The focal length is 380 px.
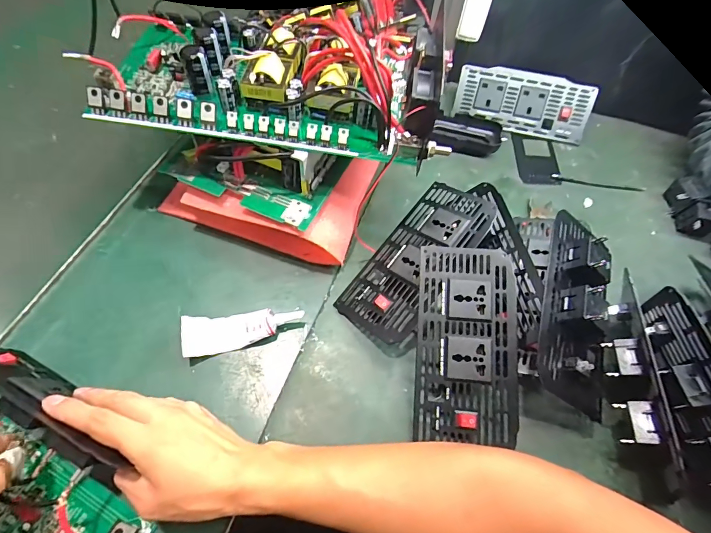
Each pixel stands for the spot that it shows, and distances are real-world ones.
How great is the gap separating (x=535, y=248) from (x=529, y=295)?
0.083 metres

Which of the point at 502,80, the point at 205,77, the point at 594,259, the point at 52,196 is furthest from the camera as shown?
the point at 502,80

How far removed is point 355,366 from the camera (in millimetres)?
382

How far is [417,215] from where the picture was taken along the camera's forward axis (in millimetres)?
437

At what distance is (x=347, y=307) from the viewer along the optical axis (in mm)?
407

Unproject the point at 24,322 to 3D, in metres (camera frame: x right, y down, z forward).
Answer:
(-0.336, 0.057, 0.384)

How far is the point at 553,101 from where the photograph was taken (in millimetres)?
545

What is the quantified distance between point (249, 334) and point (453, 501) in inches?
9.12

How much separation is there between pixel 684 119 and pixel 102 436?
29.06 inches

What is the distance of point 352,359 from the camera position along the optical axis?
38.5 centimetres

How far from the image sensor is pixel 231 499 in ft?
0.911

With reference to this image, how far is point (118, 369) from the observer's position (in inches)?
14.81

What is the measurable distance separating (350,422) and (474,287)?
174 mm

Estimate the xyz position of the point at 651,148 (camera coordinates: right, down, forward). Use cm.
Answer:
(42.4, -16.9, 54.4)

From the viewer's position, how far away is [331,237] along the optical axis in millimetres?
414

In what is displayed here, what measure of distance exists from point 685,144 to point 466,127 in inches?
11.06

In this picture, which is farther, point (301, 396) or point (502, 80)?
point (502, 80)

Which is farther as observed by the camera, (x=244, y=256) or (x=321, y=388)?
(x=244, y=256)

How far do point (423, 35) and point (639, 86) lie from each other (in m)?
0.401

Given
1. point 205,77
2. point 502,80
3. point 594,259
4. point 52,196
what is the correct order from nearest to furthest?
point 594,259
point 205,77
point 52,196
point 502,80

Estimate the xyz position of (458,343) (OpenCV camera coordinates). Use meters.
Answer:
(0.096, 0.072, 0.353)

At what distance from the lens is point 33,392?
29.1 cm

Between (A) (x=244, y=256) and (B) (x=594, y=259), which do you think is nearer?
(B) (x=594, y=259)
